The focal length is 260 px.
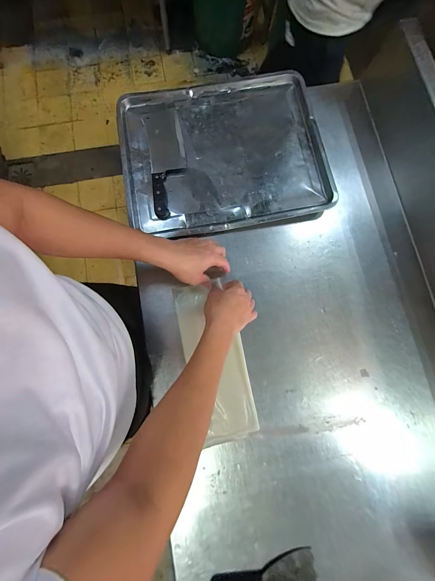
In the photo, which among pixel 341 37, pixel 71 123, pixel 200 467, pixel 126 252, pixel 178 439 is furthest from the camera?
pixel 71 123

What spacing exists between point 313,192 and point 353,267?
199mm

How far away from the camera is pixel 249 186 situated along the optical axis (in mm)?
594

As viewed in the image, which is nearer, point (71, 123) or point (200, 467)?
point (200, 467)

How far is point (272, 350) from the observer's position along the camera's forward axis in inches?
23.50

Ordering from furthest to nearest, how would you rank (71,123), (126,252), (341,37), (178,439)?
(71,123) → (341,37) → (126,252) → (178,439)

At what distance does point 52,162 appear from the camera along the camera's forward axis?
147.6 cm

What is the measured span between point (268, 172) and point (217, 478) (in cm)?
66.5

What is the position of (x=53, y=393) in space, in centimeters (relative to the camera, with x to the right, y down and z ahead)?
(-16.1, 9.6, 26.2)

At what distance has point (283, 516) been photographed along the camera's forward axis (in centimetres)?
57.6

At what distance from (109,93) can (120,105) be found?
1248mm

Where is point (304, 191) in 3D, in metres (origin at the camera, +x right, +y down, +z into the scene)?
(0.205, -0.245, 0.596)

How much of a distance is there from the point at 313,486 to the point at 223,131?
809mm

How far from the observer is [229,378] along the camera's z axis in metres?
0.59

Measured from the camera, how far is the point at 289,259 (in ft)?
1.99

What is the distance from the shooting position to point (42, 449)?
0.21 metres

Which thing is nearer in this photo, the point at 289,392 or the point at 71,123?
the point at 289,392

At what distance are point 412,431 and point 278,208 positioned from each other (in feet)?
1.82

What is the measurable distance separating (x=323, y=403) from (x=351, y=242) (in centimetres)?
36.3

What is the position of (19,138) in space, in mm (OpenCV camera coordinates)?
(-1255, -973, 1458)

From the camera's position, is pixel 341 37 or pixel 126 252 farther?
pixel 341 37

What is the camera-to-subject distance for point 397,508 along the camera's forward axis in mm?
601

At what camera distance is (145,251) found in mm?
427
